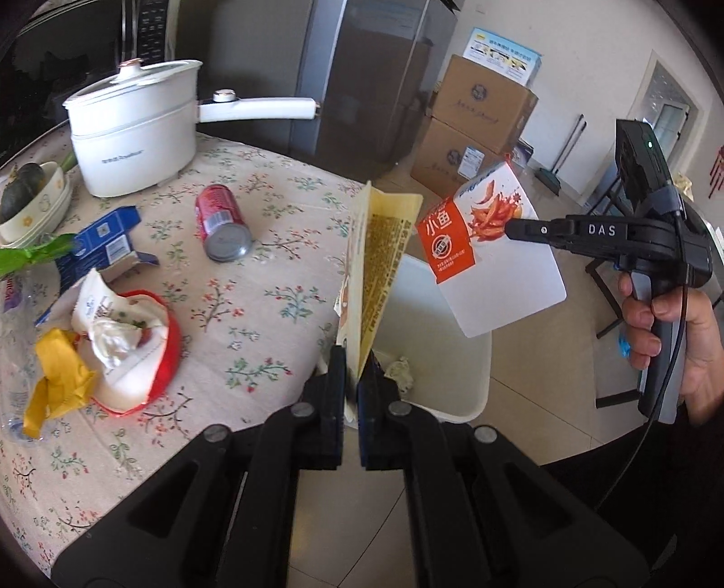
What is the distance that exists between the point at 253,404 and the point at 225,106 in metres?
0.412

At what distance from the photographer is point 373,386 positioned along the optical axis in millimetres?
89

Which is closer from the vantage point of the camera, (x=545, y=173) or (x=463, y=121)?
(x=463, y=121)

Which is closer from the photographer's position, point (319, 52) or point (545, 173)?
point (319, 52)

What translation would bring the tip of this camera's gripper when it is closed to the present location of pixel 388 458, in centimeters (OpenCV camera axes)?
(1.1, 1.2, -6.6)

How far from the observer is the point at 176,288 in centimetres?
23.8

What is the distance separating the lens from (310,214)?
0.345 m

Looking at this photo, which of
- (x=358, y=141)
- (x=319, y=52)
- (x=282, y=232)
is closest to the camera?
(x=282, y=232)

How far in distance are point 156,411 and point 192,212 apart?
0.248m

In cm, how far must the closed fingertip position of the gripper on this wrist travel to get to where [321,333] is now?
12.0

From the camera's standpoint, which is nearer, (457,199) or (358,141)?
(457,199)

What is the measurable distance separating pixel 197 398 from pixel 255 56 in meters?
0.650

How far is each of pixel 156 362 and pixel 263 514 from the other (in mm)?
189

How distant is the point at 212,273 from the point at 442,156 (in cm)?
102.4

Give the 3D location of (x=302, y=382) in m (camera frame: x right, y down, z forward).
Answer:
(-0.040, 0.082, 0.220)

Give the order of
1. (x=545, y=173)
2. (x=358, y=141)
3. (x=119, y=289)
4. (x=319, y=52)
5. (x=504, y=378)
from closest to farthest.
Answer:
(x=119, y=289) < (x=319, y=52) < (x=504, y=378) < (x=358, y=141) < (x=545, y=173)

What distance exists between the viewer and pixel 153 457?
141 mm

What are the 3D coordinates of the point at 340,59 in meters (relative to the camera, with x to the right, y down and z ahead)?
(-0.019, -0.424, 0.397)

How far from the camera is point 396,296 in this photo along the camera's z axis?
1.517 feet

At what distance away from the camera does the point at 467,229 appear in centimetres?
24.4

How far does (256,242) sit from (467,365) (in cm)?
32.6

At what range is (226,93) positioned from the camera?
0.325 meters

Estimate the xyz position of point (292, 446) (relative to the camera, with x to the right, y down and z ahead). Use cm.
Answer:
(-1.5, 4.2, 6.2)

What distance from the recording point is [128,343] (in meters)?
0.148

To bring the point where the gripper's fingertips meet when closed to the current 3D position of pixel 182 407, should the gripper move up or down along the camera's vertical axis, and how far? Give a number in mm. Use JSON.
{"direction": "down", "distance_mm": 61}

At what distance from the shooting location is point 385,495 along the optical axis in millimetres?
402

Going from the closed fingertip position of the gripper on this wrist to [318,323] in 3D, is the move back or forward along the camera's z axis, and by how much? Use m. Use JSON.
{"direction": "forward", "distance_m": 0.119}
